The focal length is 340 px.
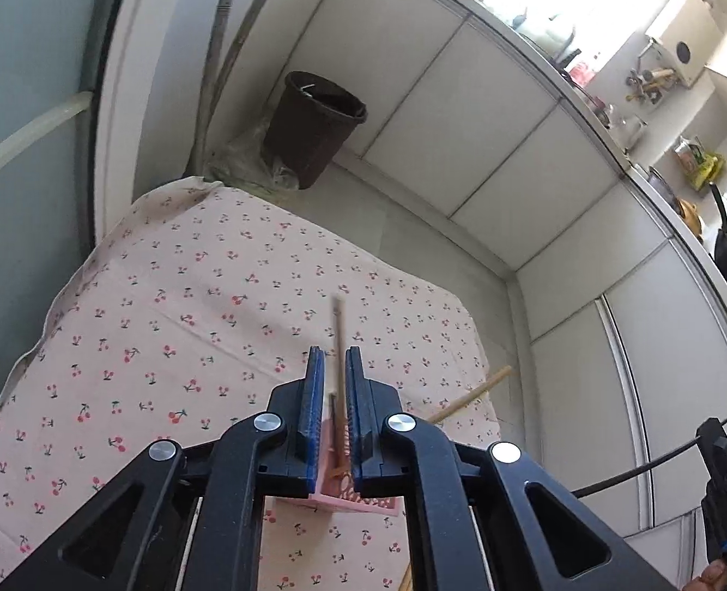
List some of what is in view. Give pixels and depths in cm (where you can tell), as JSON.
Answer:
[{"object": "wooden chopstick", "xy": [338, 350]}, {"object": "cherry-print tablecloth", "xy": [185, 312], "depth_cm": 32.3}, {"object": "pink perforated holder", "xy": [353, 500]}, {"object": "brown bin", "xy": [315, 124], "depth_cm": 77.9}]

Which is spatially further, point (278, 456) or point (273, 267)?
point (273, 267)

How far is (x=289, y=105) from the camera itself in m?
0.771

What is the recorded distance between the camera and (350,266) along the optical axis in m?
0.497

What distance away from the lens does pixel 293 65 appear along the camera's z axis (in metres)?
0.900

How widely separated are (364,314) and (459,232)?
0.948 meters

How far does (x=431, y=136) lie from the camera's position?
1.019m

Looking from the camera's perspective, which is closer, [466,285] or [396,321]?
[396,321]

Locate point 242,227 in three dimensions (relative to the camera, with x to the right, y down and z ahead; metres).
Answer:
(-0.165, -0.092, 0.432)

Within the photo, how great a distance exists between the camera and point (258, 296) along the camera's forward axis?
38.3 centimetres

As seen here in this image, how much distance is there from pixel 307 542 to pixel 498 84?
1170 mm

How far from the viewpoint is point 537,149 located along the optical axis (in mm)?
968

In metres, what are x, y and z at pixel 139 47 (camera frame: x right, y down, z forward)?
(-0.179, -0.201, 0.171)

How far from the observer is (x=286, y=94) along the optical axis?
30.22 inches

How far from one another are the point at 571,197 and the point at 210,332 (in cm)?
126.5

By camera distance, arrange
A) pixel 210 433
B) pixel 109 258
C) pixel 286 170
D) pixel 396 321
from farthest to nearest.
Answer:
pixel 286 170 > pixel 396 321 > pixel 109 258 > pixel 210 433

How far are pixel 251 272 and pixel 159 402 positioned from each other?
0.197 metres

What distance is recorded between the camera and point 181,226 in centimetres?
37.7
